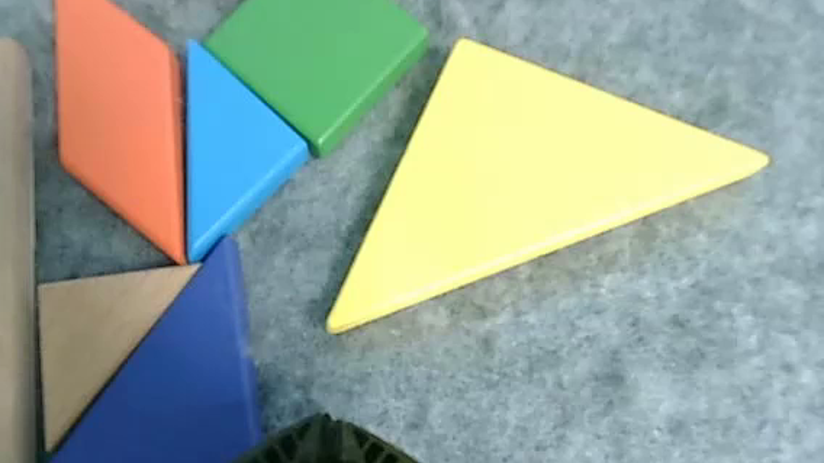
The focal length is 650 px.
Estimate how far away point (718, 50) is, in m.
0.144
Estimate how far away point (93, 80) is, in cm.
13.9
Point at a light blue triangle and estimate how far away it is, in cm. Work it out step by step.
Position in the image: (245, 151)
Opposite edges: (187, 151), (306, 151)
Size in the image = 306 − 187 = 119 px
Real size ≈ 2.4 cm
Distance = focal length × real size / size in the image = 650 × 2.4 / 119 = 13.1 cm
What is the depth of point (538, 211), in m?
0.131
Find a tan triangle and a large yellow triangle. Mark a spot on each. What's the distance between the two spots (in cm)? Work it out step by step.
Tan triangle: at (96, 318), depth ≈ 13.1 cm
Large yellow triangle: at (525, 160), depth ≈ 13.4 cm
Difference across the image ≈ 9.2 cm
Depth difference = 13.4 − 13.1 = 0.3 cm
Total distance = √(difference across the image² + depth difference²) = √(9.2² + 0.3²) = 9.2 cm
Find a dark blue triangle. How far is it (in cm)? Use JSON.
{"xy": [174, 417], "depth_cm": 12.5}
